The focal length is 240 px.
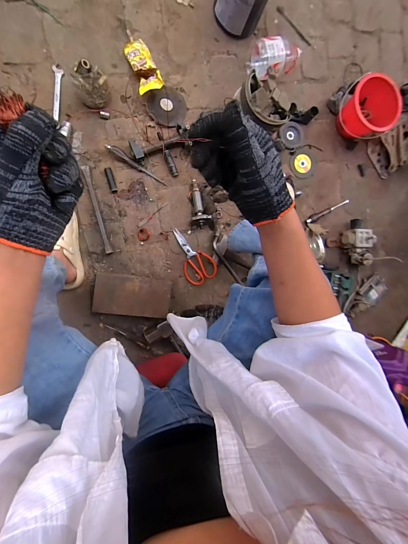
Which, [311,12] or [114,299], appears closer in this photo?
[114,299]

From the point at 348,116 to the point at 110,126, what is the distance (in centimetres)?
76.6

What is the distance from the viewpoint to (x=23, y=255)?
9.24 inches

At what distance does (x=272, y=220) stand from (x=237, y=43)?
829mm

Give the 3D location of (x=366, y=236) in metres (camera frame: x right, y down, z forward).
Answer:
(0.580, -0.125, 0.850)

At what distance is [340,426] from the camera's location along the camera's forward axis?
0.230m

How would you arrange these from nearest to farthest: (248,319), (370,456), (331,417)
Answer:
(370,456), (331,417), (248,319)

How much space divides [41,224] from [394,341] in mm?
1326

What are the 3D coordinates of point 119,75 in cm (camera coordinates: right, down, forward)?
(-24.8, -58.1, 70.1)

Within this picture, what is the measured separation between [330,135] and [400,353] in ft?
2.581

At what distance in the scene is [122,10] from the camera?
2.239ft

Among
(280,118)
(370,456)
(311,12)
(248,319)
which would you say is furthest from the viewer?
(311,12)

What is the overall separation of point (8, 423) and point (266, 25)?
116.3 centimetres

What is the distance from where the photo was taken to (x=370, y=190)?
0.907m

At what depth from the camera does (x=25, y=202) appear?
0.212m

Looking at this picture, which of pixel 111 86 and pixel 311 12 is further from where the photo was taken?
pixel 311 12

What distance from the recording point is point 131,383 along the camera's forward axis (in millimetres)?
438

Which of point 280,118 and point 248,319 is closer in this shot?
point 248,319

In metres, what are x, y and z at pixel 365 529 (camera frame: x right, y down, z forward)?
(0.112, 0.179, 0.165)

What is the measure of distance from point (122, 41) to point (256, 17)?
406 mm

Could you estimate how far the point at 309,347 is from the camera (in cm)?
31.4

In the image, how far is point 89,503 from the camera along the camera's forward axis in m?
0.187

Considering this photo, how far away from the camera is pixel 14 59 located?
640 millimetres
